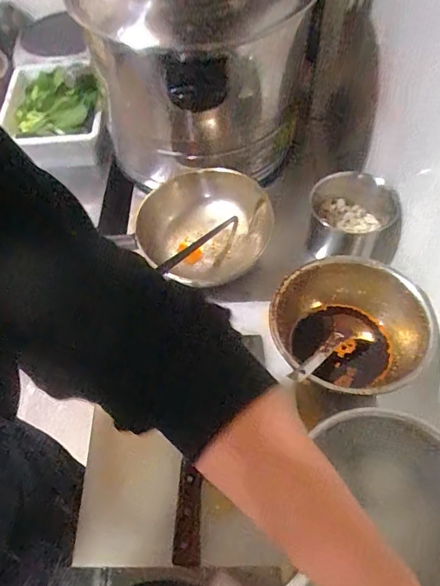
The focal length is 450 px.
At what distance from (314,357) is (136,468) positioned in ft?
0.881

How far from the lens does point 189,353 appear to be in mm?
354

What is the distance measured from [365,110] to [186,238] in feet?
1.425

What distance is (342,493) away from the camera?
0.922 feet

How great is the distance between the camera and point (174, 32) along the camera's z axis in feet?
2.229

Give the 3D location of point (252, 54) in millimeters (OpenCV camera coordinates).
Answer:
(54, -399, 794)

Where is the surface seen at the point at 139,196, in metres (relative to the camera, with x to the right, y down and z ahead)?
(-0.161, -0.190, 0.904)

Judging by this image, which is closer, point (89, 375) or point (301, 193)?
point (89, 375)

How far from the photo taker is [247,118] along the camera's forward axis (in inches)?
34.01

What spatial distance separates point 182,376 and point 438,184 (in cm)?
58.6

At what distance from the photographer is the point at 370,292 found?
67.6cm

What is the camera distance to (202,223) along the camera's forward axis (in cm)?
82.8

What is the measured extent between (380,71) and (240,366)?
71.0 cm

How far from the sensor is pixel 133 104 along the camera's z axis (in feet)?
2.570

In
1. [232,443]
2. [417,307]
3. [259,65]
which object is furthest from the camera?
[259,65]

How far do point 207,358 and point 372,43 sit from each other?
647 mm

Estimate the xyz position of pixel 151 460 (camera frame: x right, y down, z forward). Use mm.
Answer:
(-86, 211, 539)

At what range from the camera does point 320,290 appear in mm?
714

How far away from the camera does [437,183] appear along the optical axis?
737mm

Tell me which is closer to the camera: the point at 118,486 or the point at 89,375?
the point at 89,375

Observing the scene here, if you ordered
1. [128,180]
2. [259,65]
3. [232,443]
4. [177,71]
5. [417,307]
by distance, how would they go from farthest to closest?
[128,180]
[259,65]
[177,71]
[417,307]
[232,443]

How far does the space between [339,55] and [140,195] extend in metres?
0.448

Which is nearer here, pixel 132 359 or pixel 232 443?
pixel 232 443
